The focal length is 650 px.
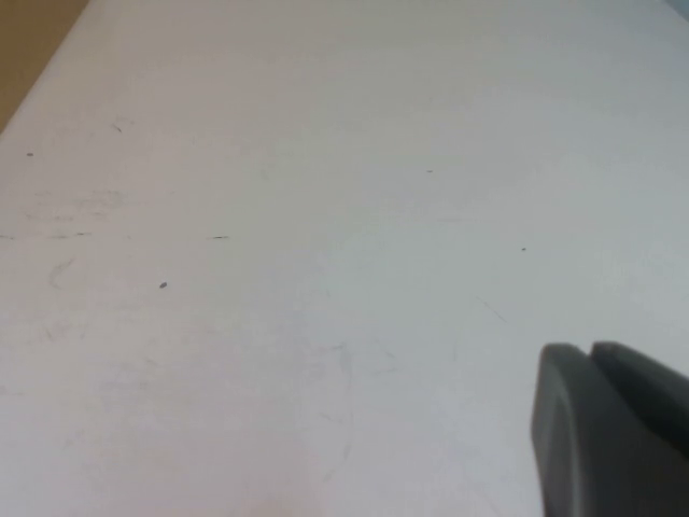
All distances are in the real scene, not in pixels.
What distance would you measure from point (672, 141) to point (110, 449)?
38.6 centimetres

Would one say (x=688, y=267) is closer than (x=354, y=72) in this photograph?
Yes

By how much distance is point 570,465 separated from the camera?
0.310 feet

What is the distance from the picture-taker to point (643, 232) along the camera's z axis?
1.176 feet

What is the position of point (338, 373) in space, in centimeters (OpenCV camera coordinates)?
(0.1, 4.8, 29.0)

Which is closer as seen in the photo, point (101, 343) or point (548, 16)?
point (101, 343)

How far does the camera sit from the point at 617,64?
1.725 feet

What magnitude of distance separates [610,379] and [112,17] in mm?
669

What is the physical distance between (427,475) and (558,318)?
108 millimetres

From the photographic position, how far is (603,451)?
78mm

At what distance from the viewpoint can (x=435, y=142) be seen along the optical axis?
0.44 m

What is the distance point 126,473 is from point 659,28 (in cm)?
57.1

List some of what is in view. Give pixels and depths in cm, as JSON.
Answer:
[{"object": "box", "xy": [27, 32], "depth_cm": 53.6}]

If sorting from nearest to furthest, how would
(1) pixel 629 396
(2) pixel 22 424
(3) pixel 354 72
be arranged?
1. (1) pixel 629 396
2. (2) pixel 22 424
3. (3) pixel 354 72

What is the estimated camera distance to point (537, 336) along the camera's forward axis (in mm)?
302

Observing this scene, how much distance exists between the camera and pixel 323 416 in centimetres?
27.2

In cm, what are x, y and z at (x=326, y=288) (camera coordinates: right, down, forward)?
(-0.5, 1.2, 33.3)

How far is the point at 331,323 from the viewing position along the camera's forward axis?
0.31 m
